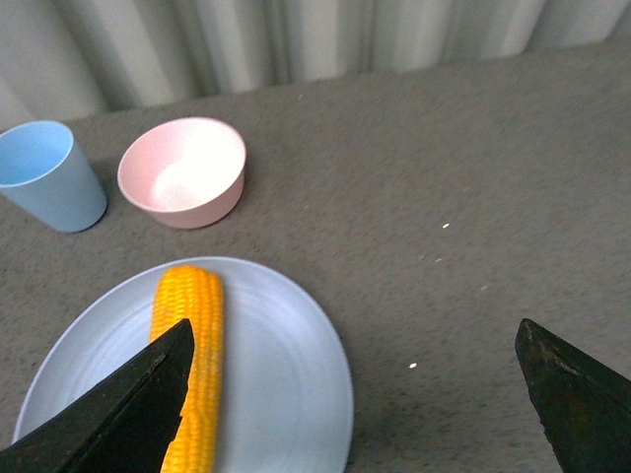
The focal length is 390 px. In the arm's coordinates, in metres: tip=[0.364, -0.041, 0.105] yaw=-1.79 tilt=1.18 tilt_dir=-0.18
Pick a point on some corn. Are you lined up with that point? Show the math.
Corn: at (189, 293)
Going straight down, the gripper lands at: (348, 453)
Offset right in the picture ~ -0.111 m
Offset up in the picture ~ 0.099 m
Picture right, in the arm's axes = (cos(yaw), sin(yaw)) = (cos(-1.79), sin(-1.79)) = (-0.217, -0.976)
Picture up, in the arm's axes = (-sin(yaw), cos(yaw)) = (0.976, -0.217)
Move = offset right * picture right + offset up * picture up = -0.111 * (-0.217, -0.976) + 0.099 * (0.976, -0.217) = (0.121, 0.087) m
New position = tip + move = (0.364, -0.041) + (0.121, 0.087) = (0.485, 0.046) m
Length of the move = sqrt(0.121**2 + 0.087**2) = 0.149 m
Lined up (within 0.02 m)? 0.149 >= 0.02, so no
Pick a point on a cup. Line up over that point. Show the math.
Cup: at (46, 174)
Going straight down, the gripper lands at: (348, 453)
Offset right in the picture ~ -0.234 m
Offset up in the picture ~ 0.187 m
Picture right, in the arm's axes = (cos(yaw), sin(yaw)) = (cos(-1.79), sin(-1.79)) = (-0.217, -0.976)
Picture up, in the arm's axes = (-sin(yaw), cos(yaw)) = (0.976, -0.217)
Move = offset right * picture right + offset up * picture up = -0.234 * (-0.217, -0.976) + 0.187 * (0.976, -0.217) = (0.233, 0.188) m
New position = tip + move = (0.364, -0.041) + (0.233, 0.188) = (0.597, 0.147) m
Length of the move = sqrt(0.233**2 + 0.188**2) = 0.299 m
Lined up already (within 0.02 m)? 0.299 >= 0.02, so no
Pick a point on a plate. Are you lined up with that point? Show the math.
Plate: at (286, 418)
Going straight down, the gripper lands at: (348, 453)
Offset right in the picture ~ -0.043 m
Offset up in the picture ~ 0.025 m
Picture right, in the arm's axes = (cos(yaw), sin(yaw)) = (cos(-1.79), sin(-1.79)) = (-0.217, -0.976)
Picture up, in the arm's axes = (-sin(yaw), cos(yaw)) = (0.976, -0.217)
Move = offset right * picture right + offset up * picture up = -0.043 * (-0.217, -0.976) + 0.025 * (0.976, -0.217) = (0.034, 0.037) m
New position = tip + move = (0.364, -0.041) + (0.034, 0.037) = (0.398, -0.004) m
Length of the move = sqrt(0.034**2 + 0.037**2) = 0.050 m
Lined up (within 0.02 m)? 0.050 >= 0.02, so no
